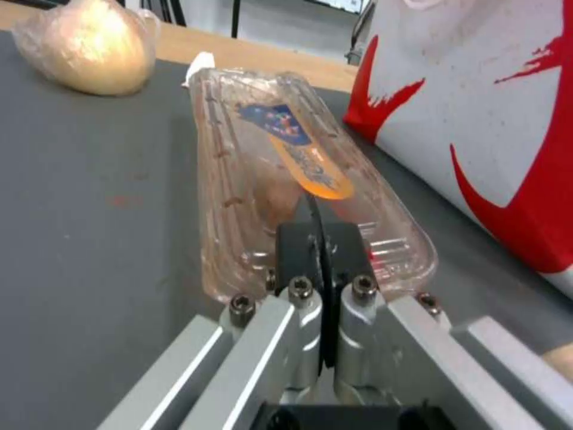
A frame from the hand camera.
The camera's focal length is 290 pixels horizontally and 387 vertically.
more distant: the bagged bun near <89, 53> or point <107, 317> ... bagged bun near <89, 53>
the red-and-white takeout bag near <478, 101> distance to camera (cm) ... 20.7
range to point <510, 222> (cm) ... 20.8
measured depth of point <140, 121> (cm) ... 24.1
